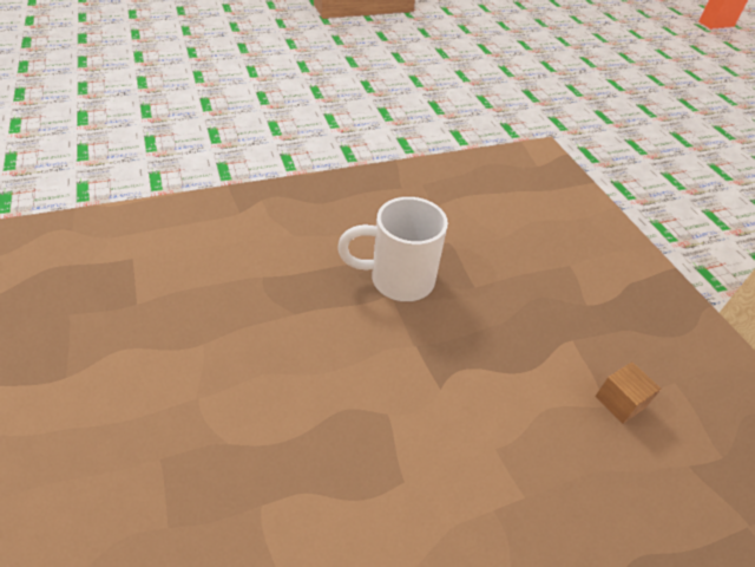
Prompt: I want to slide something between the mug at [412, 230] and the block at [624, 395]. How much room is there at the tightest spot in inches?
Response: 7.3

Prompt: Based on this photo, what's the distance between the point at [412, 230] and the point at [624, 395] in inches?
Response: 10.0

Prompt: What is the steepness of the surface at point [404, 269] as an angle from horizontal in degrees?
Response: 90

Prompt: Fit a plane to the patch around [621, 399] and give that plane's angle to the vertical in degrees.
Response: 1

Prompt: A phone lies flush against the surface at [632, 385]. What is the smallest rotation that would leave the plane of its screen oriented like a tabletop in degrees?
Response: 0

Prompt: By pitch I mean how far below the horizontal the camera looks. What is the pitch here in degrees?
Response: 47

